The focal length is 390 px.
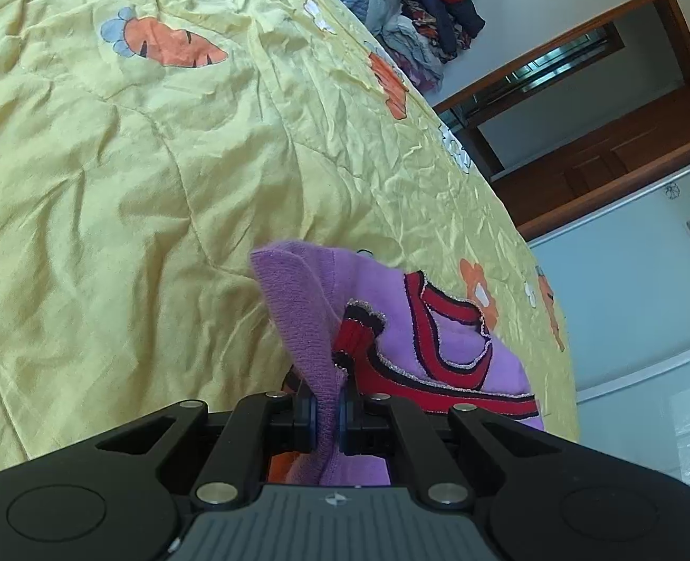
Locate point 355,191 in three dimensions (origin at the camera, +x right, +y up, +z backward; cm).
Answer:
(0.9, 7.3, -31.9)

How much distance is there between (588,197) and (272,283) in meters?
1.64

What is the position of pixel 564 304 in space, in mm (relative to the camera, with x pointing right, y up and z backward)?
(775, -81, -1237)

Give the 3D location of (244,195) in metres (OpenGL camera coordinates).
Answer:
(-0.059, 0.050, -0.224)

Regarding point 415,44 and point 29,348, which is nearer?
point 29,348

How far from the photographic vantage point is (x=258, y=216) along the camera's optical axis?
0.752ft

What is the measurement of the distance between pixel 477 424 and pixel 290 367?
0.473 ft

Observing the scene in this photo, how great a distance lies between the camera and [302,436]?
96mm

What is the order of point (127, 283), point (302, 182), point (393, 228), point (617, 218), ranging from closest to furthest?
point (127, 283) < point (302, 182) < point (393, 228) < point (617, 218)

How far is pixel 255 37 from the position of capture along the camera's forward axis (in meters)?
0.29

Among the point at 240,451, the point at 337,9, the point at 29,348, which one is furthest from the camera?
the point at 337,9

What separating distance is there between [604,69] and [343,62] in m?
3.95

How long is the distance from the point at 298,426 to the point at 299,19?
45.4 centimetres

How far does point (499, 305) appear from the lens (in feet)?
1.70

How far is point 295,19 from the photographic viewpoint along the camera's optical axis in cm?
38.2

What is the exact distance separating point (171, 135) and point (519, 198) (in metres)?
2.57

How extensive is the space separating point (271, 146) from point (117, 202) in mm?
125

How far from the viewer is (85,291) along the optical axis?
138mm

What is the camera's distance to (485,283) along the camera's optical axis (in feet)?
1.65

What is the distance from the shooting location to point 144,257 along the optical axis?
16.3 centimetres

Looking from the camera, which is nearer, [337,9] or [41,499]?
[41,499]

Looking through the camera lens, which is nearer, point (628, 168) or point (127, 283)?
point (127, 283)

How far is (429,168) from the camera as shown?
508mm
